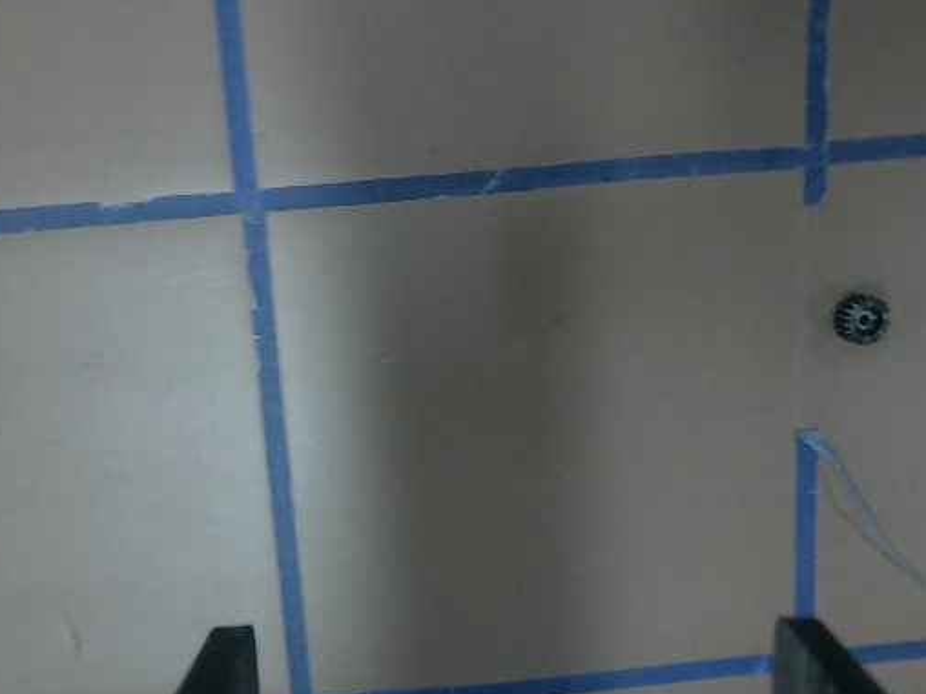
remaining stroke from the jaw tips to the small black bearing gear (millimetres) = 220
the small black bearing gear side-to-side offset from the jaws (millimetres) = right 171
